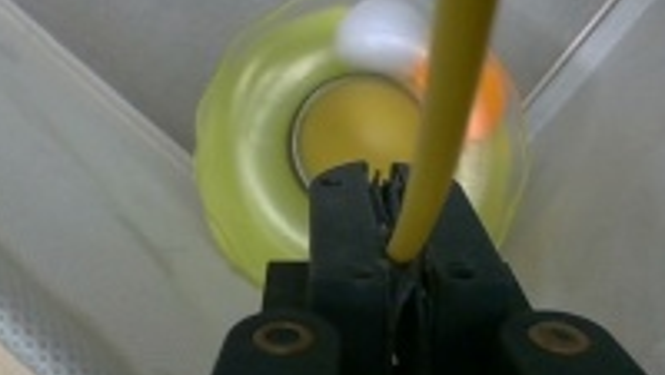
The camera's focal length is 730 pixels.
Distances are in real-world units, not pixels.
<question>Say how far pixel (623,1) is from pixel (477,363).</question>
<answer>They're about 21.7 cm apart.</answer>
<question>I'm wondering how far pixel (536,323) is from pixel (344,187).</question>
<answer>Roughly 4.8 cm.</answer>
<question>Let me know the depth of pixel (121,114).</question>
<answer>I'd say 26.8 cm.</answer>
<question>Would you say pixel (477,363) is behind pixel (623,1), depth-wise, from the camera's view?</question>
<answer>no</answer>
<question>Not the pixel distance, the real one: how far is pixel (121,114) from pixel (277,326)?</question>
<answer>Roughly 20.9 cm.</answer>
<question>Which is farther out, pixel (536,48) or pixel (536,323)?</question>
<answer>Pixel (536,48) is farther.</answer>
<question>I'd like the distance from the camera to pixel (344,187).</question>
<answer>Maybe 11.8 cm.</answer>
